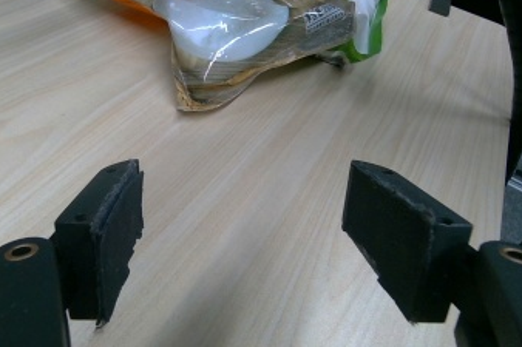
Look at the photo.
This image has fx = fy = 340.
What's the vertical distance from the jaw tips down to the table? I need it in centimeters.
5.6 centimeters
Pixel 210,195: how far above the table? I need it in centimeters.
0.0 centimeters
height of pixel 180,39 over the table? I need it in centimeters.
3.1 centimeters
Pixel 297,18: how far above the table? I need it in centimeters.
4.3 centimeters
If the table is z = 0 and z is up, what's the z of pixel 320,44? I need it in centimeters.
3.1 centimeters
